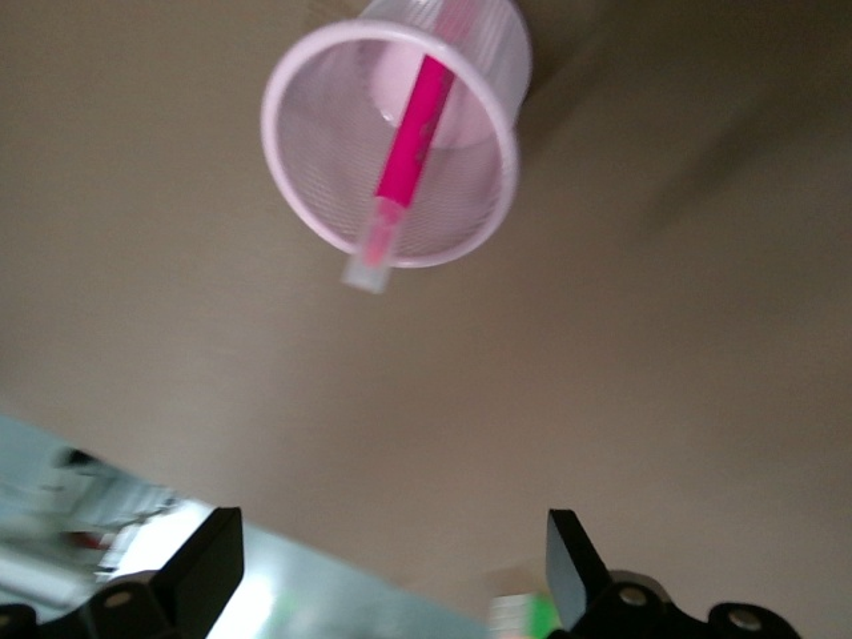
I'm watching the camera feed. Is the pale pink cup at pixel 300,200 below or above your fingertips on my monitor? Above
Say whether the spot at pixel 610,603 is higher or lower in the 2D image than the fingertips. Lower
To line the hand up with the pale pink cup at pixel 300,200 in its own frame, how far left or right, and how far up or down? 36 mm left / 104 mm up
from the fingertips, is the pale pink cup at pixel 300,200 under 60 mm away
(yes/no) No
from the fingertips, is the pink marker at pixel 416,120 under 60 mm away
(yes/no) No
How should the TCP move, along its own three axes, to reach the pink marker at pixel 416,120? 5 mm right / 134 mm up / 36 mm forward
